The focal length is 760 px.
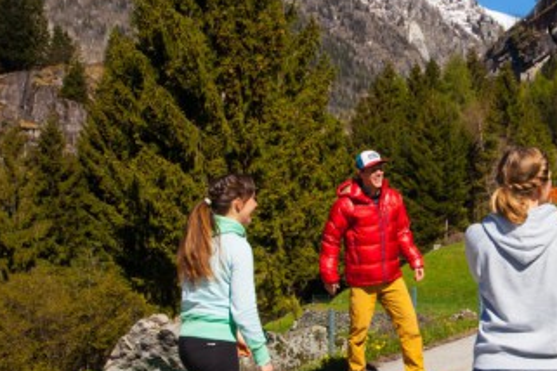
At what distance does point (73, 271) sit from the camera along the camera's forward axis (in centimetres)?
3134

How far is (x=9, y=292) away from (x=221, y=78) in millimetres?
15395

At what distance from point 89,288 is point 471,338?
20879 mm

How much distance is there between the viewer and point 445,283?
28410 mm

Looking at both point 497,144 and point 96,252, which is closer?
point 96,252

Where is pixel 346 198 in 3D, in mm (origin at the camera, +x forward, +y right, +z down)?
(6942, 629, 120)

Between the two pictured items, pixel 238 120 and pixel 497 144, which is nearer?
pixel 238 120

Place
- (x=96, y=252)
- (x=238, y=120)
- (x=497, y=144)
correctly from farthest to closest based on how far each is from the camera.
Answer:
(x=497, y=144) > (x=96, y=252) > (x=238, y=120)

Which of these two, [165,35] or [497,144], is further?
[497,144]

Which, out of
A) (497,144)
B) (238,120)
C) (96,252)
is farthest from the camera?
(497,144)

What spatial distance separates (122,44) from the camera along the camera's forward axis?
1743cm

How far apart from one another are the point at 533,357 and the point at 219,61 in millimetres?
12980

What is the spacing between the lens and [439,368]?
782 centimetres

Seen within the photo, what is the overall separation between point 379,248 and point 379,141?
49045 mm

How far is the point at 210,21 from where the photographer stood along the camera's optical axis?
15491 millimetres

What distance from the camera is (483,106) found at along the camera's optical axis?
64.2 m

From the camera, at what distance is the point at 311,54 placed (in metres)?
16.5

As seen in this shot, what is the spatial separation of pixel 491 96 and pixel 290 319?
56.9m

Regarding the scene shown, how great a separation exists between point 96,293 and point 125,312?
45.8 inches

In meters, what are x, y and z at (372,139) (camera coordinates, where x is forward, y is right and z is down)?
(56.13, 7.01, -3.39)

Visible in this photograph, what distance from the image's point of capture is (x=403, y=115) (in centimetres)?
5738

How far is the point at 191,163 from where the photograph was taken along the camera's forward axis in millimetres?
15413

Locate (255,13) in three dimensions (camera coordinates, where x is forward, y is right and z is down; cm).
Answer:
(1556, -37, -340)
